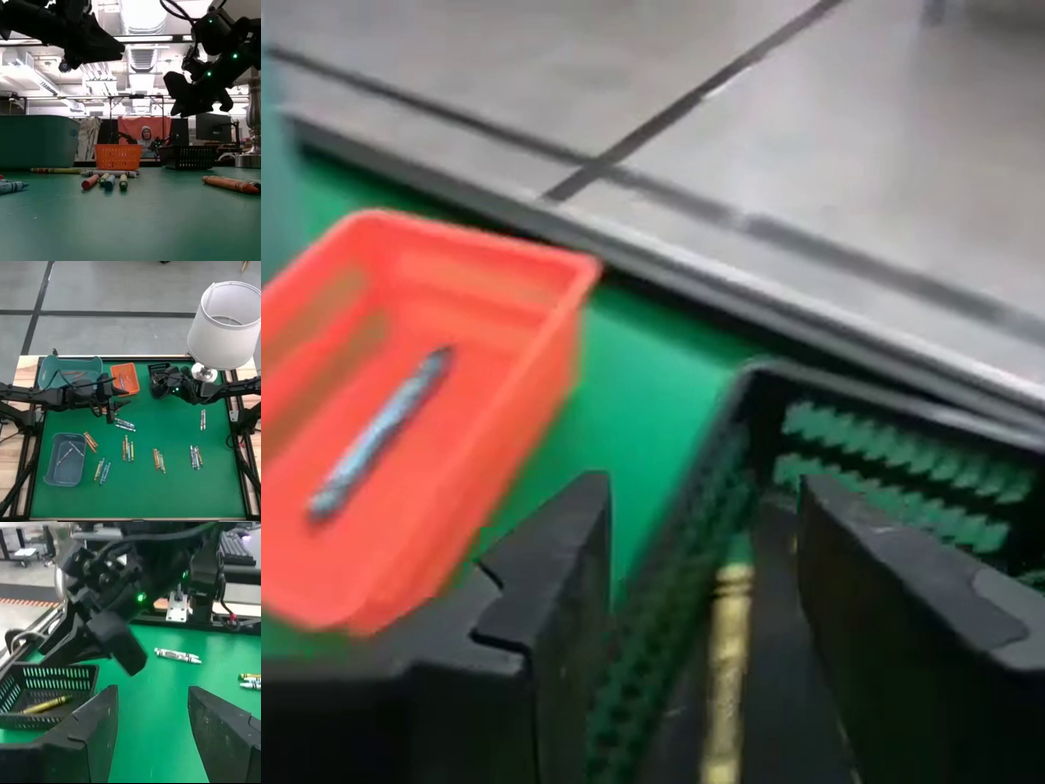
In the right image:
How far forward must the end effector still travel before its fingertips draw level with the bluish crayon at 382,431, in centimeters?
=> 16.1 cm
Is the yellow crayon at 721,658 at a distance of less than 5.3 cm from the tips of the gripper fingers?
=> no
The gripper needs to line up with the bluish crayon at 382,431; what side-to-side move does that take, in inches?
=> 4.6 in left
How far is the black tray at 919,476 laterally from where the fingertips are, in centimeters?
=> 7.5 cm right
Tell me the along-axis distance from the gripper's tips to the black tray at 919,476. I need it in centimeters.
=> 11.0 cm
